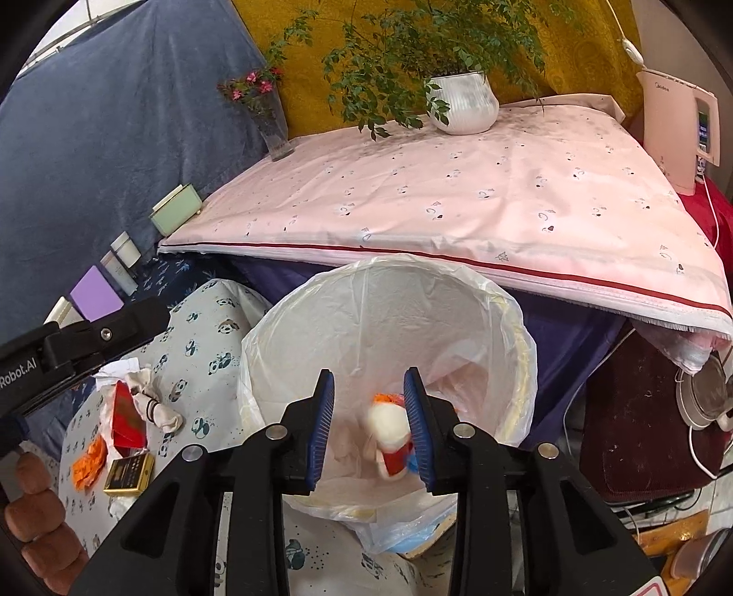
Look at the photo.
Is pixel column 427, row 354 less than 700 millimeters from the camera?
yes
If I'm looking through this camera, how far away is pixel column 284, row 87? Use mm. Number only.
829
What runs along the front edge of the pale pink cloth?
A dark red stripe runs along its front edge.
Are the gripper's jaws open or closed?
The gripper's jaws are open.
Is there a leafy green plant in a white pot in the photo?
Yes, a leafy green plant stands in a white pot.
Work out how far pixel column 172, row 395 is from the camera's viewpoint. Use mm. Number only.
288
